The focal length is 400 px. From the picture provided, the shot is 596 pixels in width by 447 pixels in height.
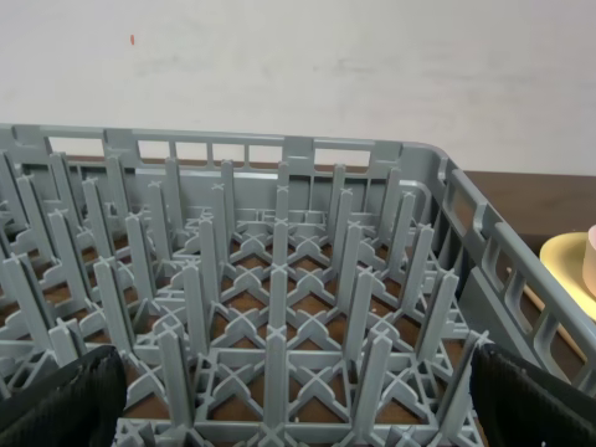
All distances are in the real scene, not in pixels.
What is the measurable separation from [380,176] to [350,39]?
0.210 metres

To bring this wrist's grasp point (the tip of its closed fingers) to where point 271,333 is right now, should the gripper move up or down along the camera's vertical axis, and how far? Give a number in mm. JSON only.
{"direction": "down", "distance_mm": 21}

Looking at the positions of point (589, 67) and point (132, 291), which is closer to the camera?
point (132, 291)

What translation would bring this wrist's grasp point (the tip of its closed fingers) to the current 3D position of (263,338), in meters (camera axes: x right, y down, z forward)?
(-0.025, 0.054, 0.215)

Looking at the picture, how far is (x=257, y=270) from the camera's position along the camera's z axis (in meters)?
0.355

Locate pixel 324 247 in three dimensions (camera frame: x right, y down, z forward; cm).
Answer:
(2.8, 2.5, 42.0)

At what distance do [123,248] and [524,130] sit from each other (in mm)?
575

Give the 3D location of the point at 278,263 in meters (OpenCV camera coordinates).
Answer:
(-0.018, 0.037, 0.368)

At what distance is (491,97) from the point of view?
0.575 m

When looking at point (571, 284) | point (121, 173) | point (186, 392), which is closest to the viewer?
point (186, 392)

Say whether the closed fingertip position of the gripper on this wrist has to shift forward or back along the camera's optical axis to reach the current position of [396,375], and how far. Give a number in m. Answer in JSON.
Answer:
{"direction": "forward", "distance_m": 0.169}

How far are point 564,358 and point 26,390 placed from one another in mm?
356

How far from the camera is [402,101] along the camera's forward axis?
57.2 cm

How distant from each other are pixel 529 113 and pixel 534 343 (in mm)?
464

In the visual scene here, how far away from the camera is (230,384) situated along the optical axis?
0.255 metres

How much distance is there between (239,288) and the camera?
343mm

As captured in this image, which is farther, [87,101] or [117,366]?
[87,101]

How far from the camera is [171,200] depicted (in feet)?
1.427

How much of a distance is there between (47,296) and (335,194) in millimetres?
279

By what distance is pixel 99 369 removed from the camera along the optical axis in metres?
0.084

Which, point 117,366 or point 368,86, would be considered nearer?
point 117,366

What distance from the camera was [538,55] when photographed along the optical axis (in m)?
0.548

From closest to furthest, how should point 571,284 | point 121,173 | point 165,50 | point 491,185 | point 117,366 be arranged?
1. point 117,366
2. point 571,284
3. point 121,173
4. point 165,50
5. point 491,185

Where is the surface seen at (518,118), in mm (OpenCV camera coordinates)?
(324, -154, 591)

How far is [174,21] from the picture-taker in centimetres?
51.1

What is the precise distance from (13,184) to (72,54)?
22.6cm

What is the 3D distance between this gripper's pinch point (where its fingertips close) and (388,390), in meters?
0.186
